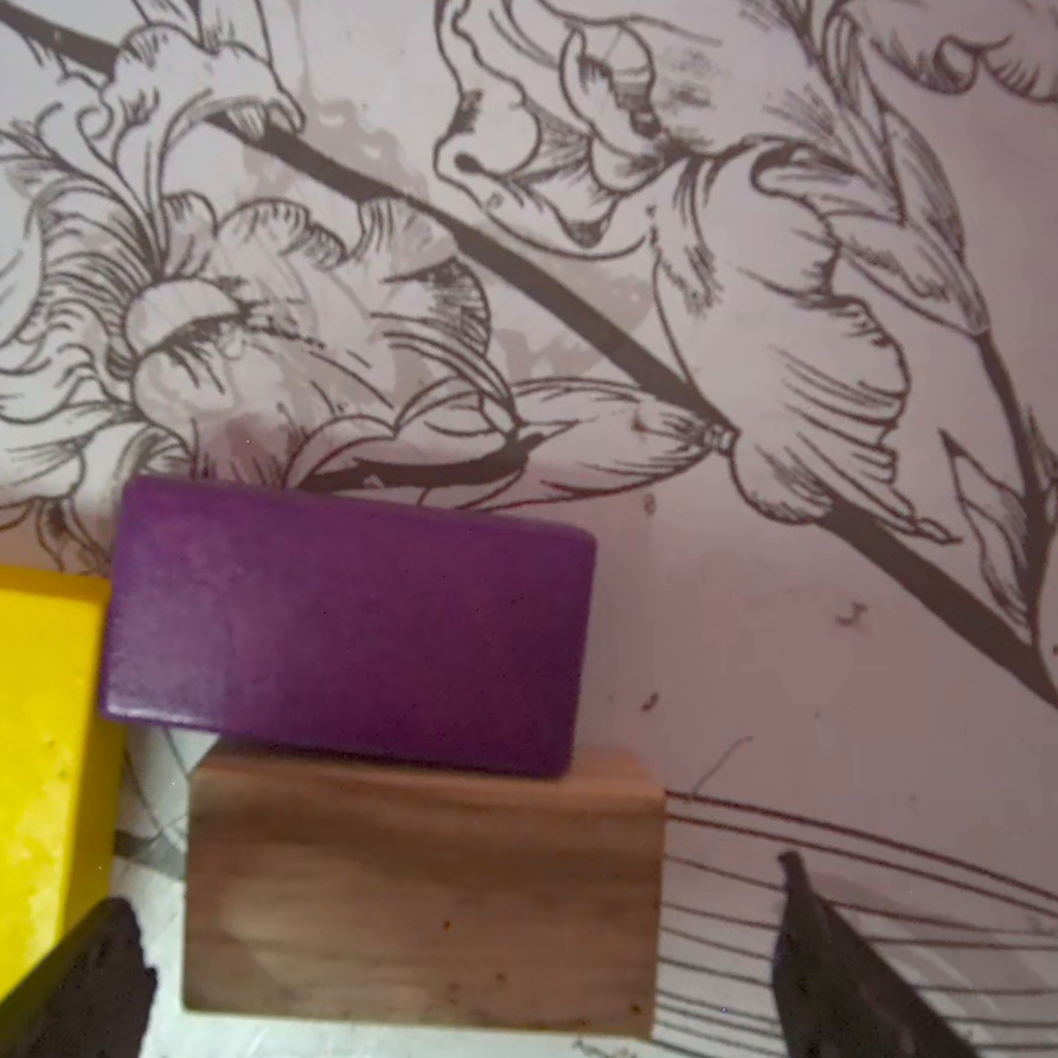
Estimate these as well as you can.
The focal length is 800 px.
Quick check: width of the purple block at (320, 626)? Tell me briefly. 1.2 in wide.
Give me the range from the camera to the plain-wood block at (391, 892). Tell me briefly. Roughly 4.0 in from the viewpoint.
Estimate the actual length of the purple block at (320, 626). Tell me briefly. About 2.3 in.
How far does the plain-wood block at (391, 892) sit from the purple block at (320, 626)? Tell me briefly. About 1.3 in apart.
